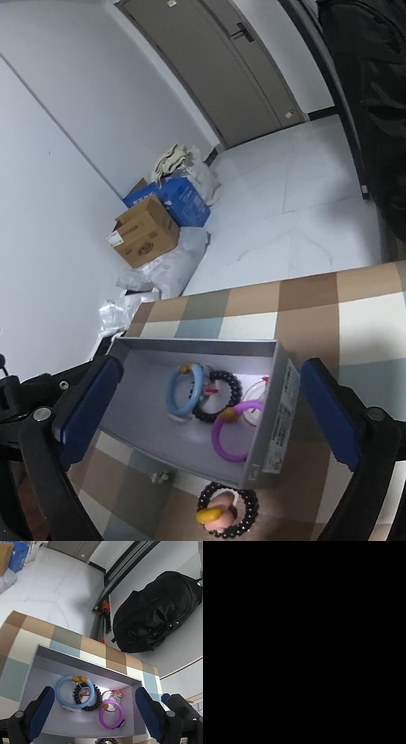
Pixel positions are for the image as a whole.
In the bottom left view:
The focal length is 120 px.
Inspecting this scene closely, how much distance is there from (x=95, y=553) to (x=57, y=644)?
2.27m

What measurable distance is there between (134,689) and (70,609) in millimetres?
888

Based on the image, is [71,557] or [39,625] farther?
[71,557]

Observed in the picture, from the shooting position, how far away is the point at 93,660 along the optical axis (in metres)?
0.25

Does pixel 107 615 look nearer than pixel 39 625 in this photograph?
No

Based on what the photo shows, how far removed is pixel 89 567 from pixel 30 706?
2311 millimetres

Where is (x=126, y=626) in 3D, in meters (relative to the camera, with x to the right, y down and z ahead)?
(0.107, -0.071, 0.528)

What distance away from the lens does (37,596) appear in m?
0.84

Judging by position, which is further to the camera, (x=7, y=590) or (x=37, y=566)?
(x=37, y=566)

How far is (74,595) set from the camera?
1.12 meters

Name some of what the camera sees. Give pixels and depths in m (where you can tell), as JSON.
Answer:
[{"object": "grey box", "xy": [90, 665], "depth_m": 0.167}, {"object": "black backpack", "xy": [154, 610], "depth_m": 0.417}, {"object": "black bead bracelet", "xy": [97, 701]}, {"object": "blue ring", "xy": [57, 691]}, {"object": "purple ring", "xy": [101, 716]}]

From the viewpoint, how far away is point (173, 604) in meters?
0.37

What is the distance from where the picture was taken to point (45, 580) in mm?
1007

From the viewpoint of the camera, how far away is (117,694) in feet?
0.71

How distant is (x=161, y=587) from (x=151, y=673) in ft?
1.12

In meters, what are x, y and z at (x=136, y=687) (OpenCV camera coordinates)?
(0.064, 0.079, 0.207)

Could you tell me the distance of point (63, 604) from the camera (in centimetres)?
95.5

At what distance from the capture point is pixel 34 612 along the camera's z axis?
74.5 cm
